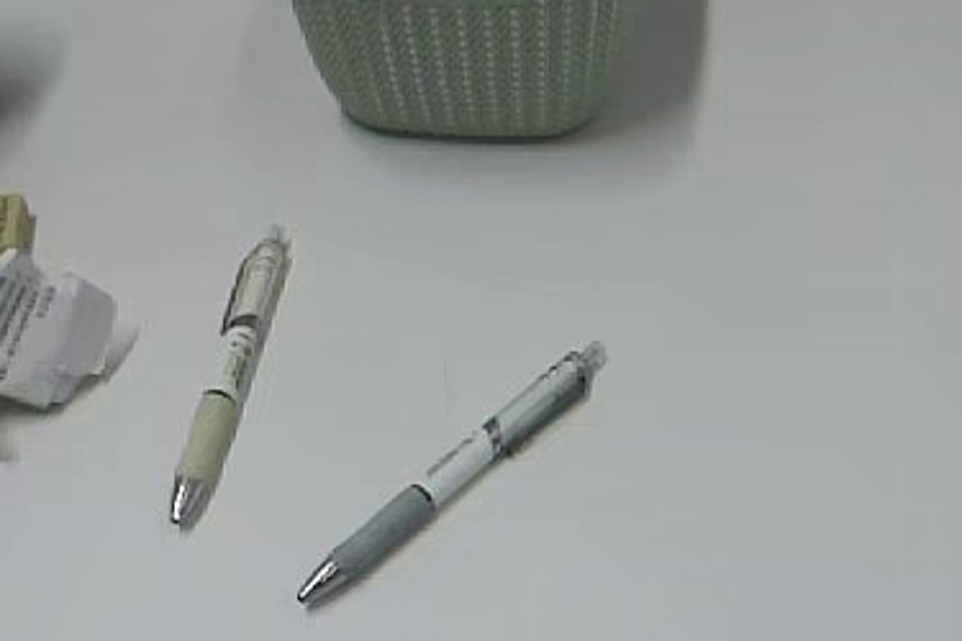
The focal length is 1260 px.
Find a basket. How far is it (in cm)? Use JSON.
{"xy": [488, 34], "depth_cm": 48.3}
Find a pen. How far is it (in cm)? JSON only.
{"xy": [568, 380], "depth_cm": 44.0}
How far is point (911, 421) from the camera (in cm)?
43.5
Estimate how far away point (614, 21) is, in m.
0.496
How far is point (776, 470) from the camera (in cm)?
42.3
